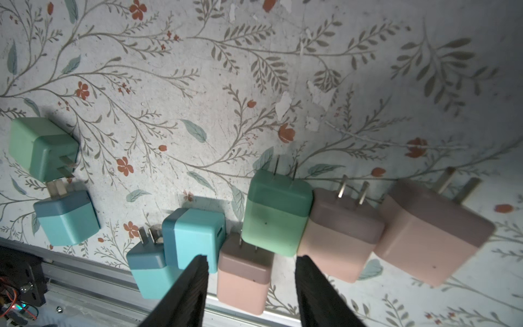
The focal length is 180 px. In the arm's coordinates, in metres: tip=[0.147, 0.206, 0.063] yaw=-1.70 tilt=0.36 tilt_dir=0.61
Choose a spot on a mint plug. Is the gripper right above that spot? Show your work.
Mint plug: pixel (276, 215)
Where the gripper would land: (267, 231)
Offset right in the picture ≈ 0.007 m
Offset up in the picture ≈ 0.011 m
Picture right, in the arm's axes = (cos(yaw), sin(yaw)) = (cos(-1.70), sin(-1.70)) = (-0.129, -0.992)
Picture up, in the arm's axes = (-sin(yaw), cos(yaw)) = (0.992, -0.129)
Move = offset right · picture right + offset up · picture up = 0.007 · (-0.129, -0.992) + 0.011 · (0.992, -0.129) = (0.010, -0.008) m
Target = tip + move = (0.147, 0.206) + (0.010, -0.008) = (0.157, 0.198) m
Distance to move = √(0.010² + (-0.008)²) = 0.013 m
Lined up (within 0.02 m)? 0.013 < 0.02, so yes
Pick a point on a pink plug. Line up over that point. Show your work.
Pink plug: pixel (244, 272)
Where the gripper would land: (267, 231)
Offset right in the picture ≈ -0.016 m
Offset up in the picture ≈ -0.033 m
Picture right, in the arm's axes = (cos(yaw), sin(yaw)) = (cos(-1.70), sin(-1.70)) = (-0.129, -0.992)
Picture up, in the arm's axes = (-sin(yaw), cos(yaw)) = (0.992, -0.129)
Move = offset right · picture right + offset up · picture up = -0.016 · (-0.129, -0.992) + (-0.033) · (0.992, -0.129) = (-0.031, 0.020) m
Target = tip + move = (0.147, 0.206) + (-0.031, 0.020) = (0.116, 0.226) m
Distance to move = √((-0.031)² + 0.020²) = 0.037 m
Already lined up (within 0.02 m)? 0.037 ≥ 0.02, so no
